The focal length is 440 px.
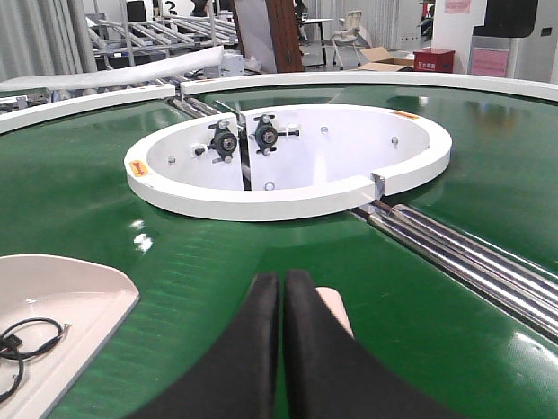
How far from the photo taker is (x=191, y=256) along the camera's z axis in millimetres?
583

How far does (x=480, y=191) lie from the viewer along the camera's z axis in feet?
2.377

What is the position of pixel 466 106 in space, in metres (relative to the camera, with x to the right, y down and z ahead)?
(0.524, -0.288, 1.239)

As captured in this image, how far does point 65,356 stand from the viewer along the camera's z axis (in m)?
0.431

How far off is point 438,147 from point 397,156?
22.4 centimetres

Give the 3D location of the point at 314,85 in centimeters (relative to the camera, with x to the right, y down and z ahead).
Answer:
(13.5, -46.5, 165.0)

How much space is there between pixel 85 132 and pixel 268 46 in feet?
3.855

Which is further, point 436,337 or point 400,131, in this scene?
point 400,131

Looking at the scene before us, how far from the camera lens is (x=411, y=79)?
1549mm

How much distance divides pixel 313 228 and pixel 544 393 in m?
0.337

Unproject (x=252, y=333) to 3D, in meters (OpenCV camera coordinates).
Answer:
(-0.005, 0.024, 0.086)

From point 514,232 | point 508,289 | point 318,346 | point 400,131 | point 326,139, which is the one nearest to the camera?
point 318,346

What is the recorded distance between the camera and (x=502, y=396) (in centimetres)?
36.9

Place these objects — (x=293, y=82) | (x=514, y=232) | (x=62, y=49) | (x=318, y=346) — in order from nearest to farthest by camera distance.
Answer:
1. (x=318, y=346)
2. (x=514, y=232)
3. (x=293, y=82)
4. (x=62, y=49)

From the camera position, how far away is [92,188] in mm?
816

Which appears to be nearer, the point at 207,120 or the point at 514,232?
the point at 514,232

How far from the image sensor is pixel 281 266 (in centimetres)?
55.4

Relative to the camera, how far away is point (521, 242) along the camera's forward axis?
581 millimetres

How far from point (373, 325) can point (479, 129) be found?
30.05 inches

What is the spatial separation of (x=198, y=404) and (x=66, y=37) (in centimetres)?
266.9

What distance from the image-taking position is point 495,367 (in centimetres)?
39.6

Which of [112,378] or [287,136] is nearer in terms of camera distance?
[112,378]

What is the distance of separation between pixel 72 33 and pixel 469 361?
2526 mm
